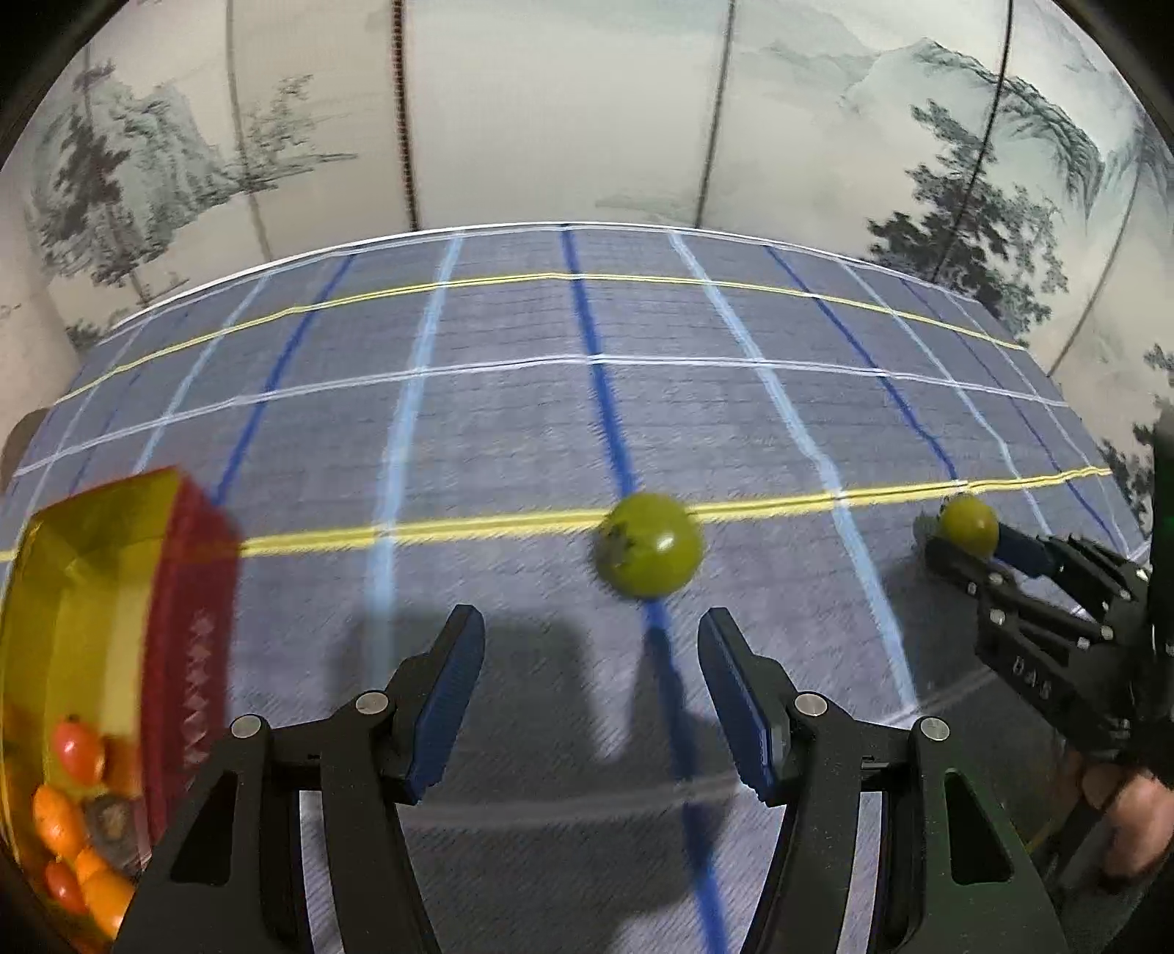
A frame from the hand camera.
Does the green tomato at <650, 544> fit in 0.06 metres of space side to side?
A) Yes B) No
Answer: A
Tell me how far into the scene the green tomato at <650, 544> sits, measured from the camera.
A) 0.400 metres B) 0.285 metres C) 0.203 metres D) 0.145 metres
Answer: D
